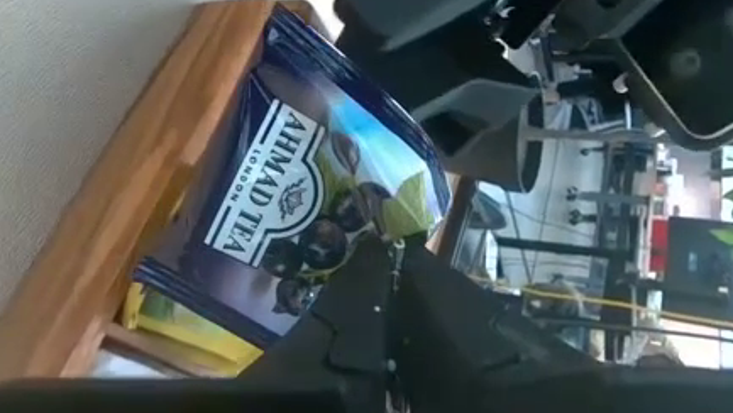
Relative to the camera, the spot at (95,163) is deeper than the spot at (732,27) by 8.8 cm.
The distance from the camera to the spot at (131,14) comes out to 23.9 cm.
Measured from the camera, the spot at (163,347) sits behind the spot at (368,295) by 12.1 cm.
The scene depth at the spot at (53,41) is 20.9 cm.
The camera is separated from the spot at (452,383) by 7.2 cm.
